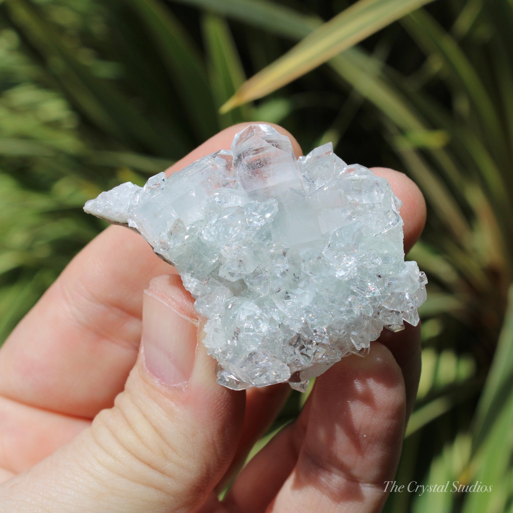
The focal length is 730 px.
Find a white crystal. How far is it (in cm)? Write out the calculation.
Pixel: (279, 255)
Edges: (123, 184), (417, 322)
Apparent size = √((417 - 123)² + (322 - 184)²) = 325 px
Actual size ≈ 6.1 cm
Distance = focal length × actual size / apparent size = 730 × 6.1 / 325 = 13.7 cm
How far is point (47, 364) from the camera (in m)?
0.192
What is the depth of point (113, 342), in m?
0.196
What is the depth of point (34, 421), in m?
0.191
